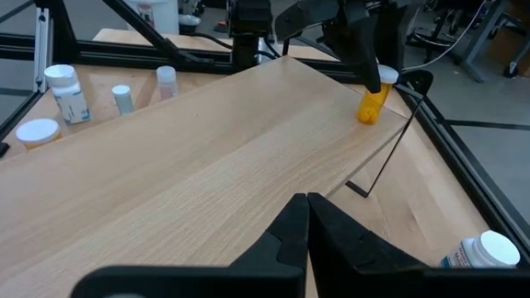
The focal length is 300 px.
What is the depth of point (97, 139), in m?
0.26
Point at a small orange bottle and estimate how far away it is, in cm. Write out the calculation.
Position in the image: (374, 99)
Endpoints: (363, 122), (389, 67)
Span in the image = sqrt((389 - 363)**2 + (122 - 67)**2) = 61 px
Physical span ~ 6.3 cm
Depth = focal length * physical span / span in the image = 300 * 6.3 / 61 = 31.0 cm
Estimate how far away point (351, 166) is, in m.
0.28
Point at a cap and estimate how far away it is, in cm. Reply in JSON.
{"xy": [37, 131], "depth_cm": 36.8}
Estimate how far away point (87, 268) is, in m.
0.18
